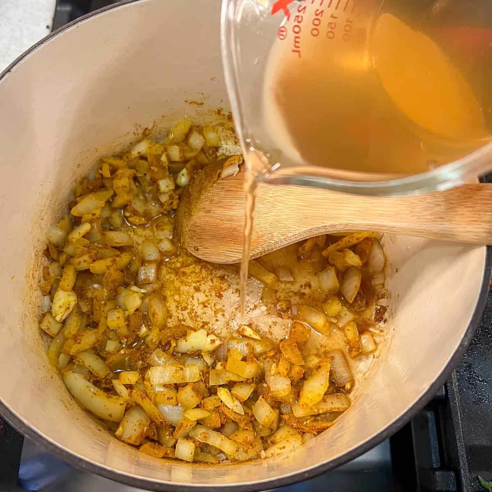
**How much is the distance from the spot at (349,107) to the chopped onion at (94,397)?**
21.5 cm

**I'd like to know which is nearer the camera: the chopped onion at (94,397) or the spot at (349,107).**
the spot at (349,107)

**Find the distance between the spot at (286,271) and the camera.**
46.5 cm

**what depth is the spot at (66,115) at**
40.5 cm

**depth from camera for the spot at (183,109)**
46.4 cm

